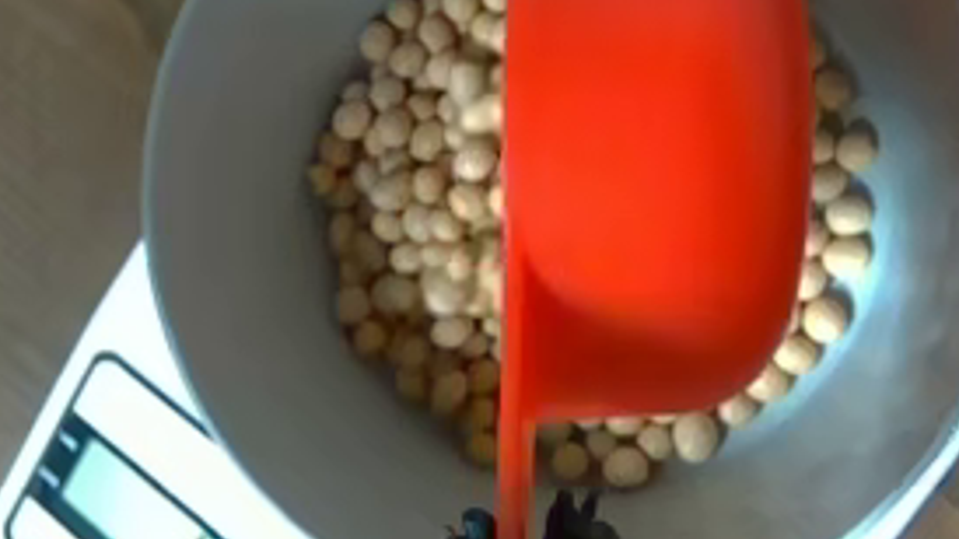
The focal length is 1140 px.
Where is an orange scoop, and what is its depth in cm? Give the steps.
Location: (659, 61)
Opposite edges: (504, 237), (798, 240)
Size in the image = √((798 − 504)² + (240 − 237)²) = 294 px
Actual size ≈ 2.7 cm
Distance = focal length × actual size / size in the image = 1140 × 2.7 / 294 = 10.5 cm
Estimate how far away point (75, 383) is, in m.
0.243
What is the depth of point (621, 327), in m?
0.098
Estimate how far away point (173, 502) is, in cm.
23.7
